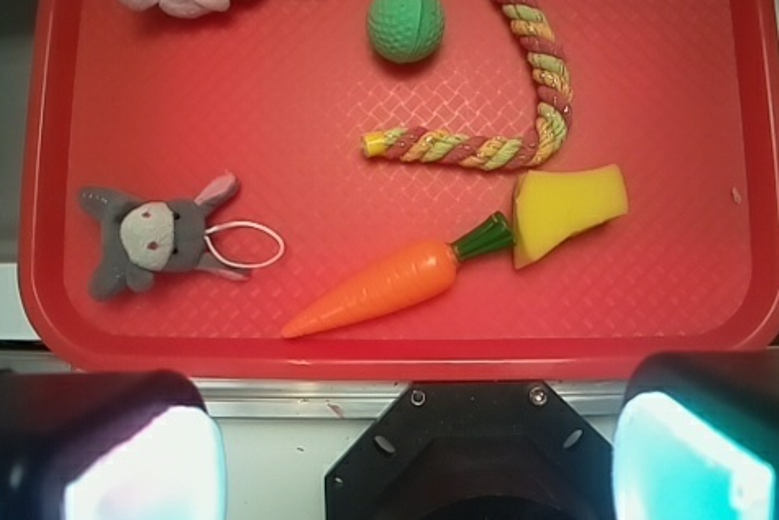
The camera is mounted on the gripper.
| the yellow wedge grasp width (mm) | 37 |
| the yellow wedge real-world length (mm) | 60 |
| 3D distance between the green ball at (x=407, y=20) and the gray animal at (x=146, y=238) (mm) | 171 |
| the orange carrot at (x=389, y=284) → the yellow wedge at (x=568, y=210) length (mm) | 98 |
